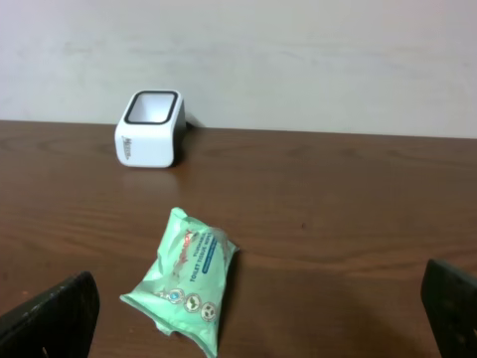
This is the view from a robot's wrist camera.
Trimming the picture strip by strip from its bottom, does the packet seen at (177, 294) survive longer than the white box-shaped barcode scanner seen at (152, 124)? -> no
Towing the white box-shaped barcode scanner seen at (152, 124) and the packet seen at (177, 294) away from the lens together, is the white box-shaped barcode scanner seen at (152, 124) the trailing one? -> no
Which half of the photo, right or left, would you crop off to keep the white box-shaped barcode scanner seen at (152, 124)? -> right
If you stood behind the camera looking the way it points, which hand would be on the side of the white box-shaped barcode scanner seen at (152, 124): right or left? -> left
